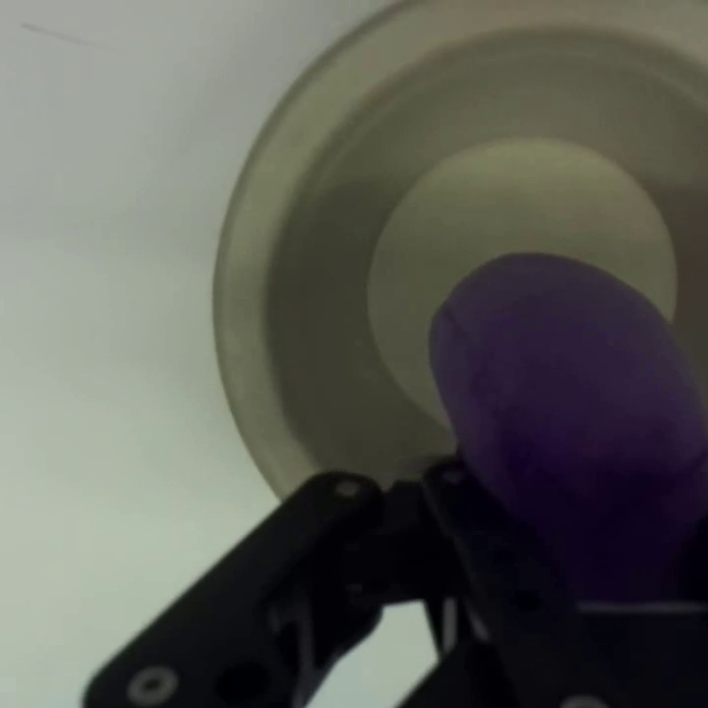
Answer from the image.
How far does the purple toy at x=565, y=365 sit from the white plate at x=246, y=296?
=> around 0.082 m
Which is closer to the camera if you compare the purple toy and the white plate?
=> the purple toy
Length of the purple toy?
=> around 0.066 m
